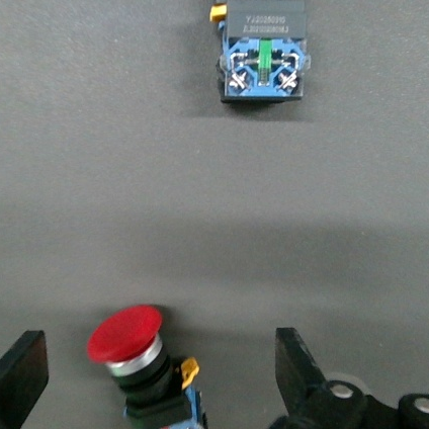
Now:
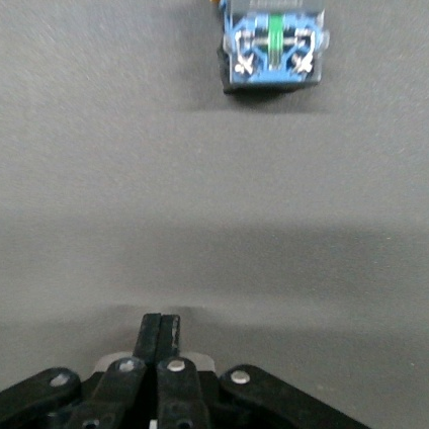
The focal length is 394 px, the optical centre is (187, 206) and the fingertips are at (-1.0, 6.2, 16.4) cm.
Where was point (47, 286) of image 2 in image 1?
[62, 266]
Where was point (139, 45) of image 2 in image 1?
[148, 57]
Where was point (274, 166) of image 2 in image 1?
[264, 167]
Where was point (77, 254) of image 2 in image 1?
[89, 239]
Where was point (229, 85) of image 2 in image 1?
[224, 97]
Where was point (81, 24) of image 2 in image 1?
[97, 38]
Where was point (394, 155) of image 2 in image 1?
[370, 160]
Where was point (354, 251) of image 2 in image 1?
[332, 243]
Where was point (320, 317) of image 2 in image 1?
[300, 300]
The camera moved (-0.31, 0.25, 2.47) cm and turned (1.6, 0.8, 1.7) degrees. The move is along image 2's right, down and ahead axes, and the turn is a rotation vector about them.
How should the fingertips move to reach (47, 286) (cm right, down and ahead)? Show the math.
In image 1: (62, 266)
Lens distortion: small, but the shift is too small to rely on once the turn is undone
Depth by eye ≈ 17.9 cm
Right of the camera = (x − centre x) × depth ÷ focal length = (47 − 187) × 17.9 ÷ 394 = -6.4 cm
Down from the camera = (y − centre y) × depth ÷ focal length = (286 − 206) × 17.9 ÷ 394 = 3.6 cm
Offset = (right, down, depth) − fingertips = (-6.4, 3.6, 17.9) − (-1.0, 6.2, 16.4) = (-5.4, -2.6, 1.5) cm
Between the fingers? no
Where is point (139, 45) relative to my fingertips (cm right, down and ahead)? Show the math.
In image 1: (148, 57)
Lens distortion: small
Without the rotation = (148, 57) rotated by (-1.6, -0.8, -1.7) degrees = (139, 71)
Disparity in y = 71 − 45 = 26 px
Pixels from centre = 71 − 206 = -135 px
Depth = (focal length × move down − pixels from centre × move ahead) ÷ disparity = (394 × 0.25 − (-135) × 2.47) ÷ 26 = (98.5 − (-333.45)) ÷ 26 = 431.95 ÷ 26 = 16.6 cm
Right of the camera = (x − centre x) × depth ÷ focal length = (139 − 187) × 16.6 ÷ 394 = -2.0 cm
Down from the camera = (y − centre y) × depth ÷ focal length = (45 − 206) × 16.6 ÷ 394 = -6.8 cm
Offset = (right, down, depth) − fingertips = (-2.0, -6.8, 16.6) − (-1.0, 6.2, 16.4) = (-1.0, -13.0, 0.2) cm
Between the fingers? no
